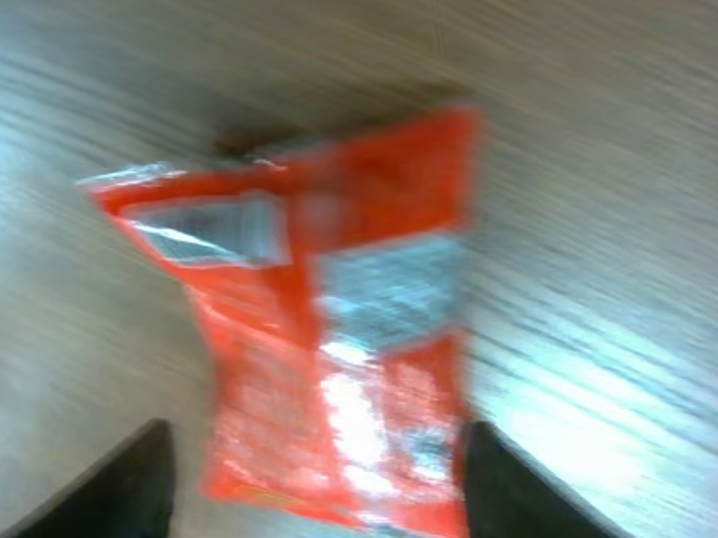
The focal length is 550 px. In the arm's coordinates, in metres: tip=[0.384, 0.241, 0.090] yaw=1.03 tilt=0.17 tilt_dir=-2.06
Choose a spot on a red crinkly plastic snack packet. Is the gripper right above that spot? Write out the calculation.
Red crinkly plastic snack packet: pixel (308, 240)
Spot straight below the gripper: (358, 262)
Offset right in the picture: about -0.014 m
Offset up in the picture: about 0.007 m
Picture right, in the arm's axes = (cos(yaw), sin(yaw)) = (cos(1.03), sin(1.03)) = (0.515, 0.857)
Picture up, in the arm's axes = (-sin(yaw), cos(yaw)) = (-0.857, 0.515)
Move = offset right * picture right + offset up * picture up = -0.014 * (0.515, 0.857) + 0.007 * (-0.857, 0.515) = (-0.013, -0.008) m
New position = tip + move = (0.384, 0.241) + (-0.013, -0.008) = (0.371, 0.233) m
Distance to move = sqrt((-0.013)^2 + (-0.008)^2) = 0.015 m
Lined up (within 0.02 m)? 0.015 < 0.02, so yes
